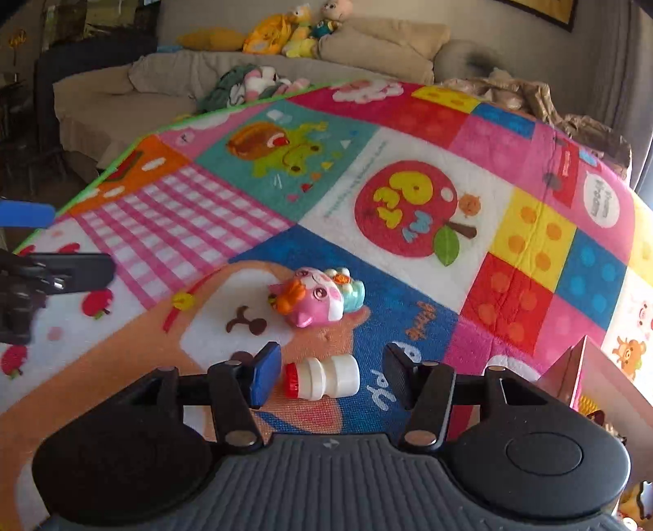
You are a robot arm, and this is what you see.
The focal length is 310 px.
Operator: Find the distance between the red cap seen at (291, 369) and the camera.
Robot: 17.1 cm
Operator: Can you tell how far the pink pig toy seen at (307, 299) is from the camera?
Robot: 20.5 cm
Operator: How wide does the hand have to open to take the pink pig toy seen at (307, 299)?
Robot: 4.3 cm
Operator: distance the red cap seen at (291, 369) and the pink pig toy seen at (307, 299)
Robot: 5.2 cm
